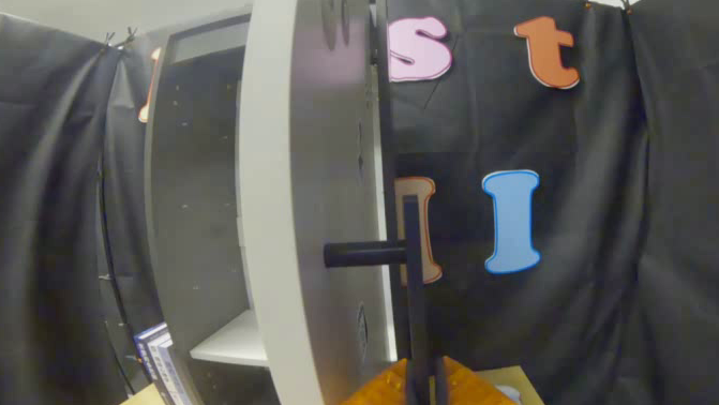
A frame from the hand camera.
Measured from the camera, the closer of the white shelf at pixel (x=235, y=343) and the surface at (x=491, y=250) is the white shelf at pixel (x=235, y=343).
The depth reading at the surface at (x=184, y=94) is 60.3 centimeters.
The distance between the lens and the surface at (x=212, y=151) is 72.1 centimeters.
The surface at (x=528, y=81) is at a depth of 85.9 centimeters.
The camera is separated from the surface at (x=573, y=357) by 88.4 centimeters.
